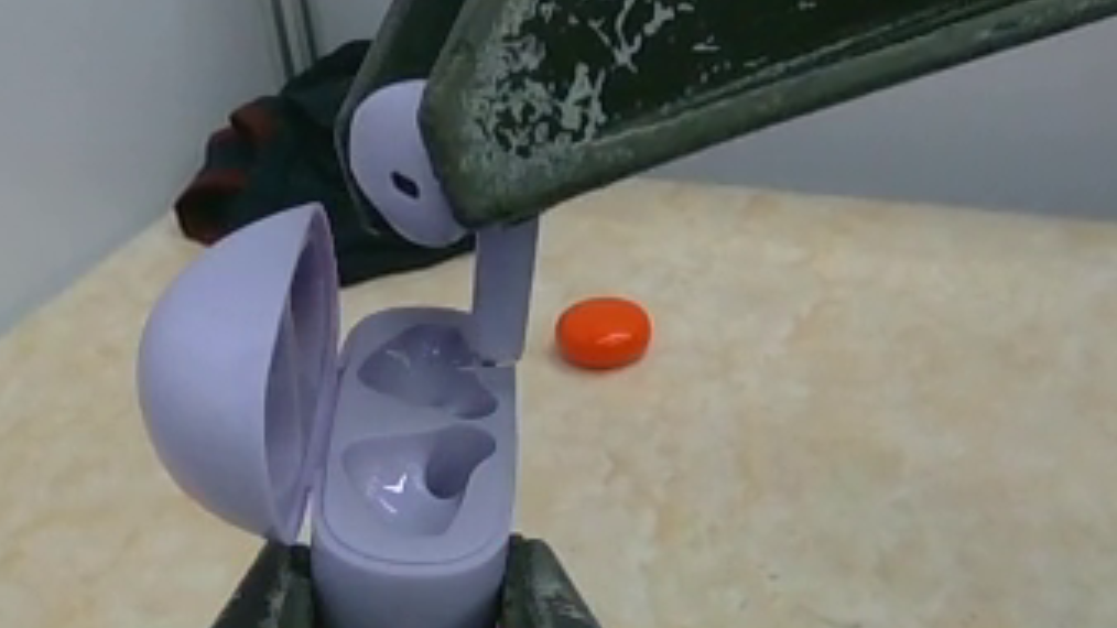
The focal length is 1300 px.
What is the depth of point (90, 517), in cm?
62.4
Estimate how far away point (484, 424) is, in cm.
14.0
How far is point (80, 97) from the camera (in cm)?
81.8
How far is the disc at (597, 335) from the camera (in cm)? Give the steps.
Actual span ≈ 4.8 cm
Edge pixels: (556, 335), (652, 335)
Span in the image = 652 - 556 = 96 px
Distance = focal length × actual span / span in the image = 1300 × 4.8 / 96 = 65.0 cm
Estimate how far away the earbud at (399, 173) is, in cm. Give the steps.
Actual span ≈ 1.5 cm
Edge pixels: (376, 91), (421, 247)
Span in the image = √((421 - 376)² + (247 - 91)²) = 162 px
Distance = focal length × actual span / span in the image = 1300 × 1.5 / 162 = 12.0 cm
